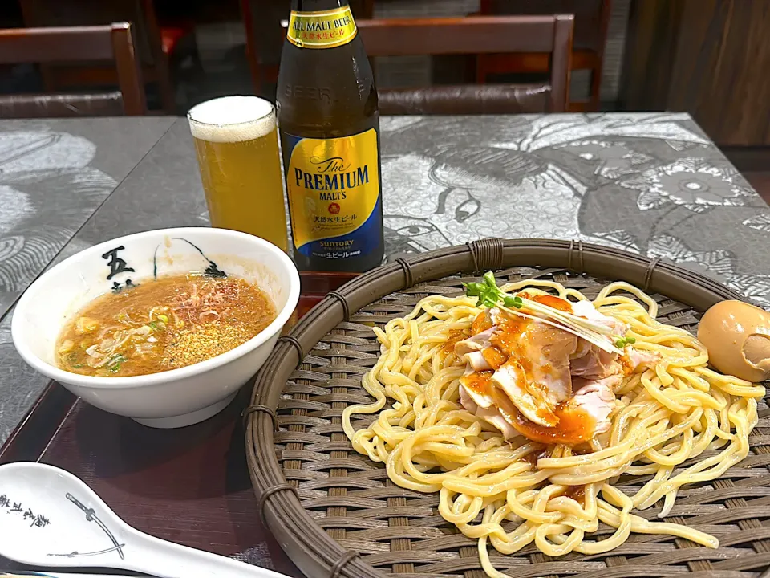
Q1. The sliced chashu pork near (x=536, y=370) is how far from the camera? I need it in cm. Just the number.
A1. 49.9

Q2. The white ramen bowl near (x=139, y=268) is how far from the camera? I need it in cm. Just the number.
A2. 56.5

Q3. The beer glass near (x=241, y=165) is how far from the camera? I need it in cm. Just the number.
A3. 62.1

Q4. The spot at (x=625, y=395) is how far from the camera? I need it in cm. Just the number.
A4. 52.7

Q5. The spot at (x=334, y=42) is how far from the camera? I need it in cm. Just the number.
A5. 59.3

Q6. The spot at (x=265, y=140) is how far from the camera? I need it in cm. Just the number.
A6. 62.1

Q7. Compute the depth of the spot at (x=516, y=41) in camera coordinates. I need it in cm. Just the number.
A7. 87.5

